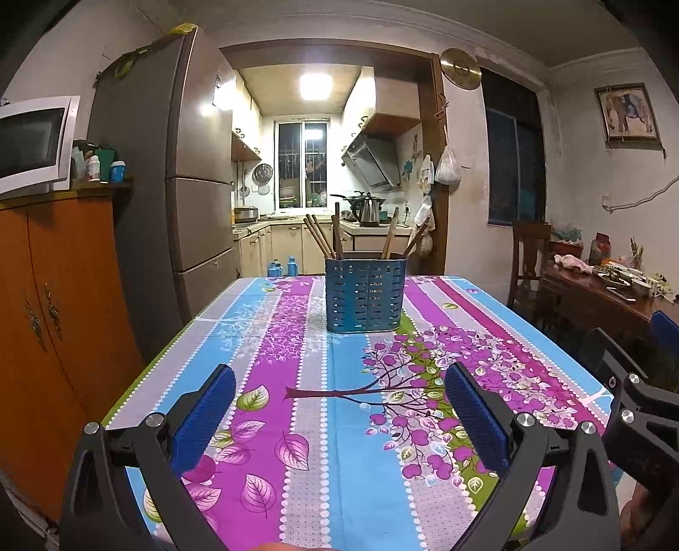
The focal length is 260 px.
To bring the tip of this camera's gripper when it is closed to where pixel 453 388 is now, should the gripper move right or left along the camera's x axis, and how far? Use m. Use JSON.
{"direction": "right", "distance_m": 0.048}

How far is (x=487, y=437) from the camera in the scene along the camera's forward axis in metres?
0.06

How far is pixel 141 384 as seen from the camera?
30.7 centimetres

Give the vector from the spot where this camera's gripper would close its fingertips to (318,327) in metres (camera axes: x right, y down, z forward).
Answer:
(-0.041, 0.043, 0.389)

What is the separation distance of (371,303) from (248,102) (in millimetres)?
2869

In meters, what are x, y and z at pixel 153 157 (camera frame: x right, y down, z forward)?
(-0.693, -0.490, 0.704)

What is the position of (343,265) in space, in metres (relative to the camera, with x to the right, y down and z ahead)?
(0.009, -0.040, 0.458)

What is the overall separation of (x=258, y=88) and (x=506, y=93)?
97.80 inches

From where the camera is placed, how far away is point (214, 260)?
110.0cm

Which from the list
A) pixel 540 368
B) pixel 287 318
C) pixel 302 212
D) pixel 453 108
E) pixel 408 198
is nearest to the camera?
pixel 540 368

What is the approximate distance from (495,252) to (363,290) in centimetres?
170.7

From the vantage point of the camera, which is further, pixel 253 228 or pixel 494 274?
pixel 253 228

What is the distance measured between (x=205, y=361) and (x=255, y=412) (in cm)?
15.8

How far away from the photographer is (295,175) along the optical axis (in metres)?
3.52

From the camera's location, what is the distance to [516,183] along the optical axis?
5.454 ft

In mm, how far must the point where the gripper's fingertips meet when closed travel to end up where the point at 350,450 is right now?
180

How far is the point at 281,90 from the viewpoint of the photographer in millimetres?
2284

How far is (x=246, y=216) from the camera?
307.6cm

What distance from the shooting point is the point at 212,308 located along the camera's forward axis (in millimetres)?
605

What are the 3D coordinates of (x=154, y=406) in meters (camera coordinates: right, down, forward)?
(-0.258, 0.166, 0.272)

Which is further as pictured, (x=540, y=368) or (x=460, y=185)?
(x=460, y=185)

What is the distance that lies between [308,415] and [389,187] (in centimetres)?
247.1

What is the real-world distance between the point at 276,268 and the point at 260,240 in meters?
0.53

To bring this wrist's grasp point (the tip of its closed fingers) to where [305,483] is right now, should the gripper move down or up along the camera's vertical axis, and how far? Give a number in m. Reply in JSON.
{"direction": "down", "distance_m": 0.155}

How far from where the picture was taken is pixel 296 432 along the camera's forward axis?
10.47 inches

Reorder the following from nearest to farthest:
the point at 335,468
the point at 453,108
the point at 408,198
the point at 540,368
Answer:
the point at 335,468 → the point at 540,368 → the point at 453,108 → the point at 408,198
